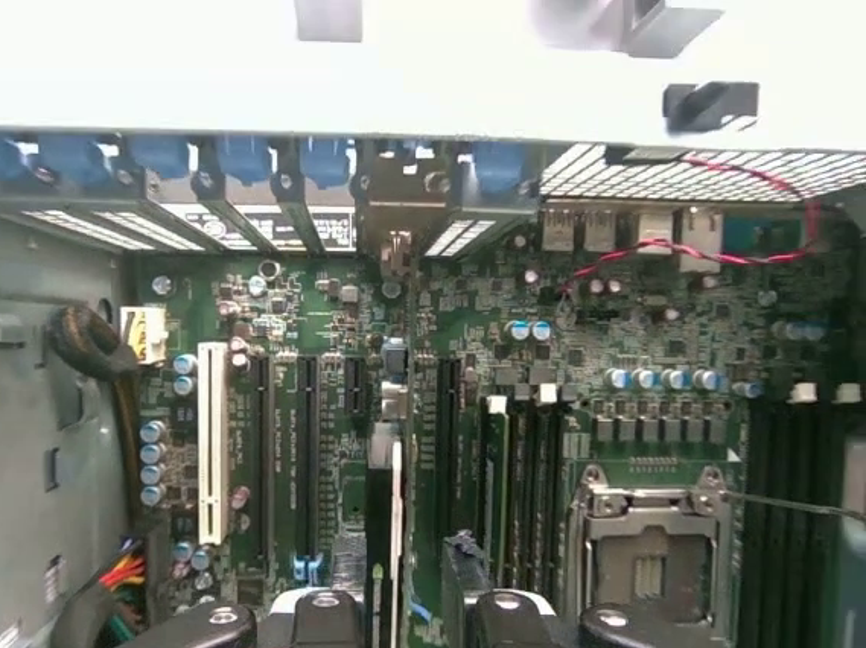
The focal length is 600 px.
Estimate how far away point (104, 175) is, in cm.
14.9
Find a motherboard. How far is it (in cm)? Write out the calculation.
Location: (533, 405)
Edges: (142, 500), (753, 429)
Span in the image = √((753 − 142)² + (500 − 429)²) = 615 px
Actual span ≈ 27.6 cm
Distance from the camera = focal length × actual span ÷ span in the image = 600 × 27.6 ÷ 615 = 26.9 cm
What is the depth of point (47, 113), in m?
0.111
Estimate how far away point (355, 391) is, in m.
0.263
